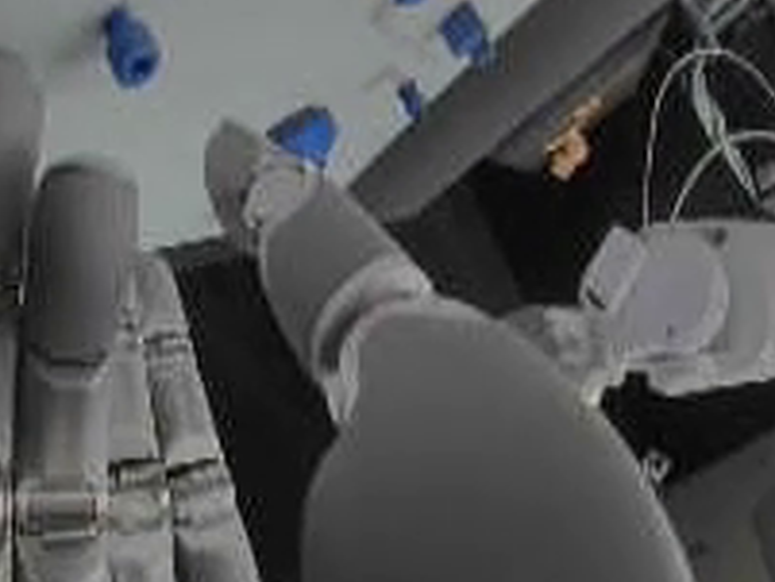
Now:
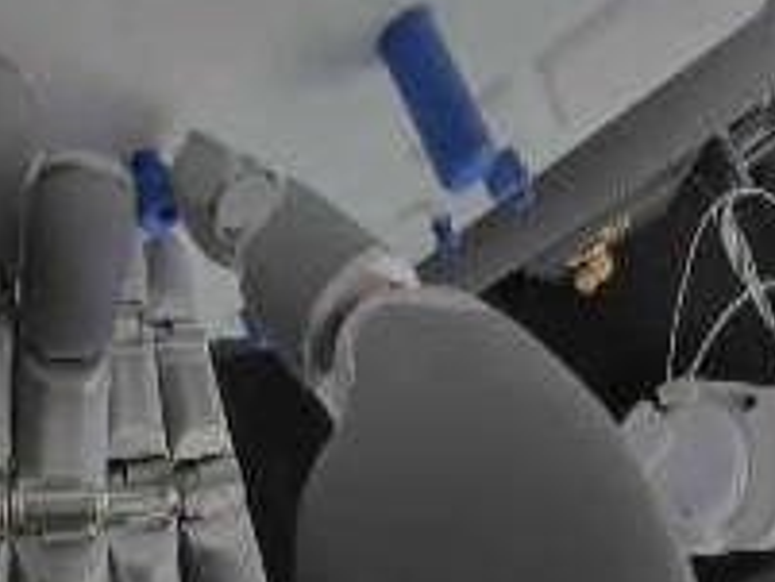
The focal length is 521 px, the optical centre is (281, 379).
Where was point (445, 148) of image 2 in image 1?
out of view
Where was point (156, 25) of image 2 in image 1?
out of view
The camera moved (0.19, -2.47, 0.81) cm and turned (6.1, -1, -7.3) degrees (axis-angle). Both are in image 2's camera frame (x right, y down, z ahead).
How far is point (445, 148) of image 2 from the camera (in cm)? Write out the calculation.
Same point in image 1: out of view, so can't triangulate
Depth by eye ≈ 12.0 cm
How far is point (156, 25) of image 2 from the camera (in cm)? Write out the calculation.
Same point in image 1: out of view, so can't triangulate
Depth by eye ≈ 9.5 cm
